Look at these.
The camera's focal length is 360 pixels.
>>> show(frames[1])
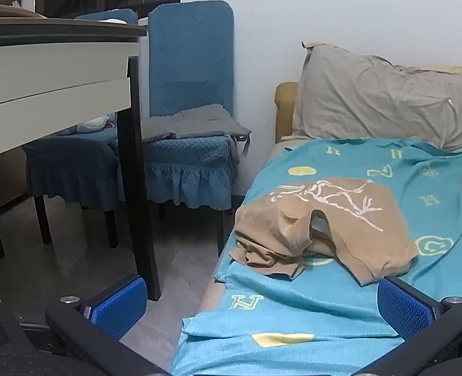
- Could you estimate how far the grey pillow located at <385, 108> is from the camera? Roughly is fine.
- Roughly 1123 mm
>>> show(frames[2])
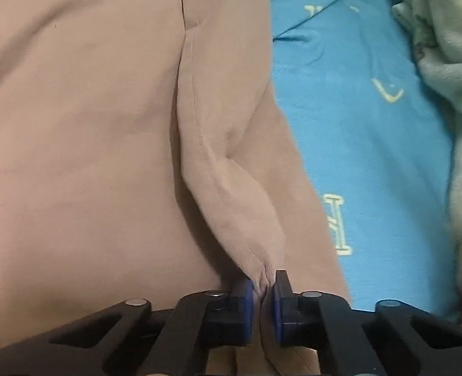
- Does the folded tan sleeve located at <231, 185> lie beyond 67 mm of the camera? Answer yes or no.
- Yes
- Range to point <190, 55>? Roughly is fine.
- Roughly 214 mm
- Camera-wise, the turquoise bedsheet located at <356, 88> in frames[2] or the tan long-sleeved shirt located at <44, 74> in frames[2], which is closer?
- The tan long-sleeved shirt
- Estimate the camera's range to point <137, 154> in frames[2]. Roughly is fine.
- Roughly 180 mm
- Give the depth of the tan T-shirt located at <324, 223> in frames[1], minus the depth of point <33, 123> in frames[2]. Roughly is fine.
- 334 mm
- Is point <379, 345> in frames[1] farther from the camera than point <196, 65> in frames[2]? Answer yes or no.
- Yes
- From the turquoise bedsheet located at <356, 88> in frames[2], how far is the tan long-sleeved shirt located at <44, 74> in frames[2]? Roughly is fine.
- Roughly 267 mm
